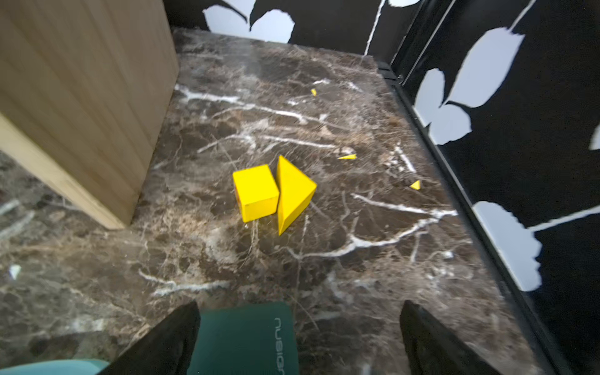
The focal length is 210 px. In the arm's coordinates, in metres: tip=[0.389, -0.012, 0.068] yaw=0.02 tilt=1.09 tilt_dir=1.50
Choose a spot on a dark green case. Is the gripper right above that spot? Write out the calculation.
Dark green case: at (247, 337)
Spot straight below the gripper: (289, 321)
Gap right in the picture: about -0.022 m
Gap up in the picture: about -0.008 m
Picture right, in the arm's axes = (cos(yaw), sin(yaw)) = (cos(0.02), sin(0.02)) = (1.000, 0.020)
Picture up, in the arm's axes = (-sin(yaw), cos(yaw)) = (-0.020, 1.000)
Move = gap right * picture right + gap up * picture up = -0.022 * (1.000, 0.020) + (-0.008) * (-0.020, 1.000) = (-0.022, -0.008) m
New position = tip + move = (0.389, -0.012) + (-0.022, -0.008) = (0.367, -0.020) m
Length of the move = sqrt((-0.022)^2 + (-0.008)^2) = 0.023 m
Lined up (within 0.02 m)? 0.023 >= 0.02, so no
